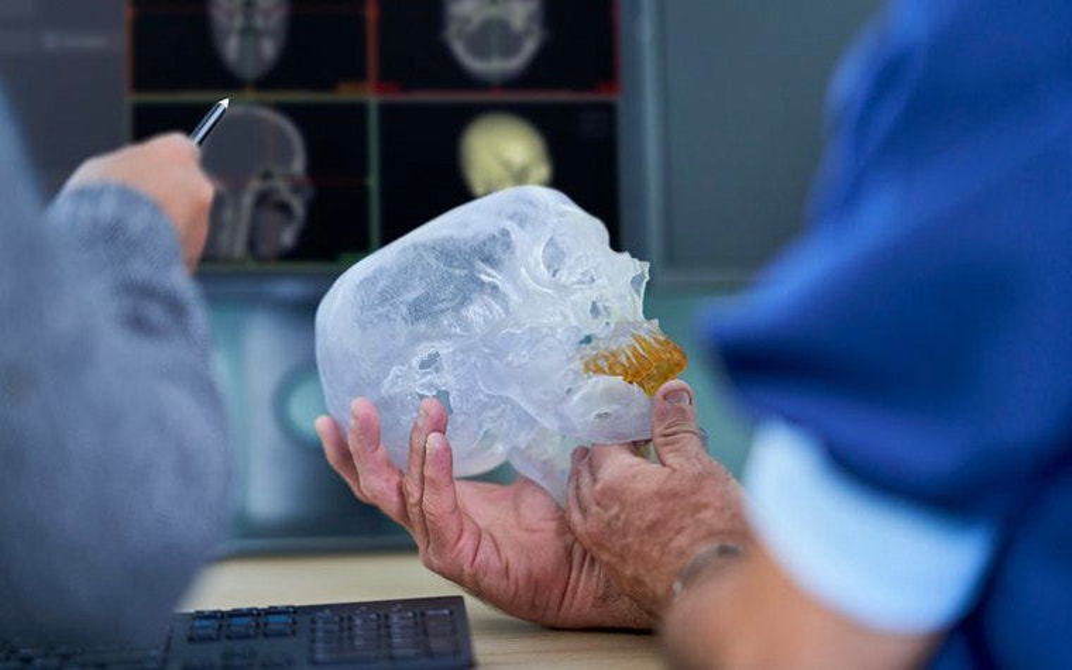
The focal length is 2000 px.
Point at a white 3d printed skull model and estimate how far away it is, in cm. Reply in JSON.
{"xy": [500, 336], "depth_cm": 108.8}
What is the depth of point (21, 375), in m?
0.829
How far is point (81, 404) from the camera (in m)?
0.837
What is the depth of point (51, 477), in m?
0.838
